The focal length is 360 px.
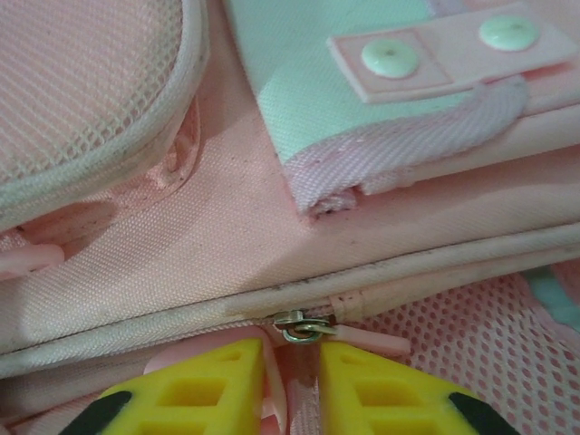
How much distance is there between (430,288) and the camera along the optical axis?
0.279 feet

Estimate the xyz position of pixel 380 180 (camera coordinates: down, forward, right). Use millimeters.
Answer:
(-8, 74, 19)

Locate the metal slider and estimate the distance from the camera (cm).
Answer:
(302, 326), 8.2 cm

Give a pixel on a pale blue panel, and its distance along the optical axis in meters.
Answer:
(298, 63), 0.088 meters

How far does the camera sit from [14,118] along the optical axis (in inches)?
2.77

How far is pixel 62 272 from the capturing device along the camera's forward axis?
79 millimetres

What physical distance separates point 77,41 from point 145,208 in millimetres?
41

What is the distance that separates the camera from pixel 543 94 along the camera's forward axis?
0.273ft

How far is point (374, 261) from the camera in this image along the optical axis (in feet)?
0.267

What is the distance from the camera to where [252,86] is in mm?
89

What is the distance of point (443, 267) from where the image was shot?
3.25 inches

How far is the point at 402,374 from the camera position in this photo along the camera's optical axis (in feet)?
0.227

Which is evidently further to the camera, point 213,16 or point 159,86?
point 213,16

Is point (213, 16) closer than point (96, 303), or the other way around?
point (96, 303)

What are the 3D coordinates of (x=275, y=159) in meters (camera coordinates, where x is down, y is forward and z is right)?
(-0.015, 0.085, -0.003)

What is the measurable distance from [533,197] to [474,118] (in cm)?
2.4

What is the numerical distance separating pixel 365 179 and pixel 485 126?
30mm

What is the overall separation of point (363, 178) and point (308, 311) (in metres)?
0.033
